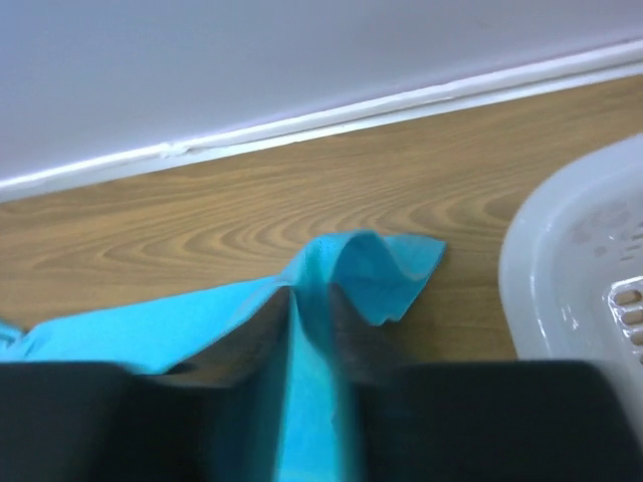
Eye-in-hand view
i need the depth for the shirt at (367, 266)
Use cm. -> ~18.1 cm
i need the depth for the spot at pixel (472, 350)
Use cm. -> ~21.5 cm
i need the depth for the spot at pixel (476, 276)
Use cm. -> ~21.8 cm
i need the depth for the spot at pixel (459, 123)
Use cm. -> ~23.1 cm
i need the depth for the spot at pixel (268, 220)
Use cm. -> ~27.7 cm
